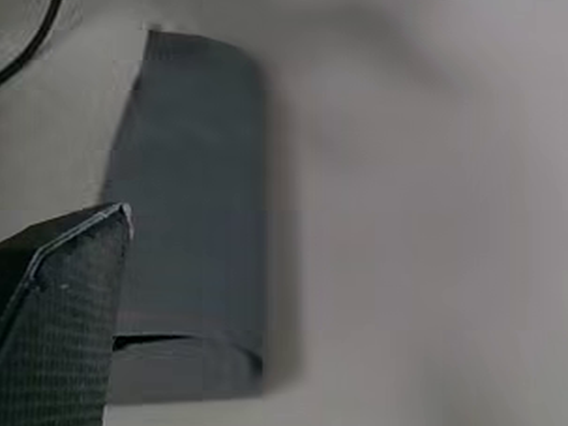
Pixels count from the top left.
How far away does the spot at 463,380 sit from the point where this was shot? Approx. 23.1 centimetres
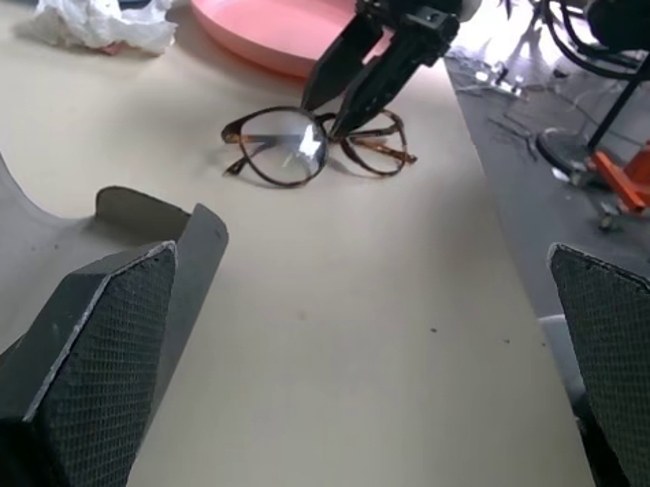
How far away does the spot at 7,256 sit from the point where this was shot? Approx. 21.2 centimetres
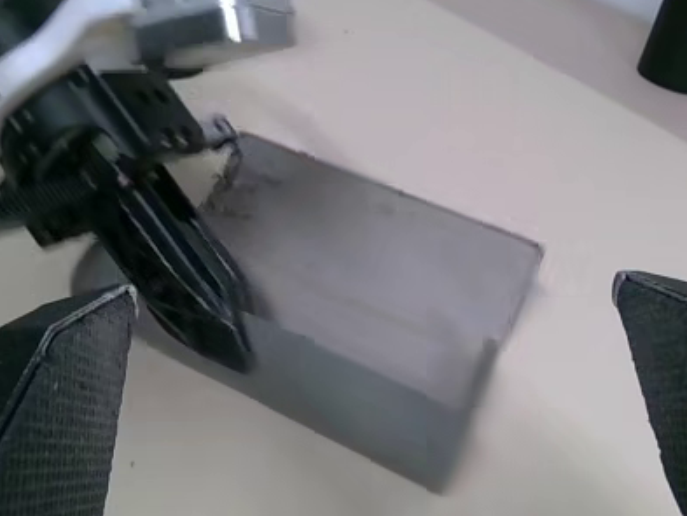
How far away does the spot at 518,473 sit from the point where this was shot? Approx. 24.3 centimetres
